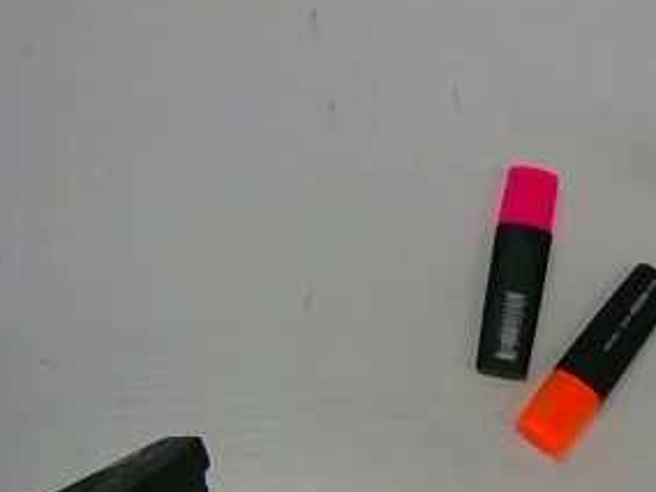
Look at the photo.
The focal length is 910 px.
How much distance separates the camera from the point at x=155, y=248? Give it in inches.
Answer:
17 in.
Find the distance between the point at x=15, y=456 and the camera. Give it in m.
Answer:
0.40 m.
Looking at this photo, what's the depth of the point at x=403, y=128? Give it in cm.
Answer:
47 cm.
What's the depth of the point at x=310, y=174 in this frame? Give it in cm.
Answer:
46 cm.
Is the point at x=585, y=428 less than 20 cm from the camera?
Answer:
No.
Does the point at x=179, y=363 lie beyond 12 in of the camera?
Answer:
Yes.
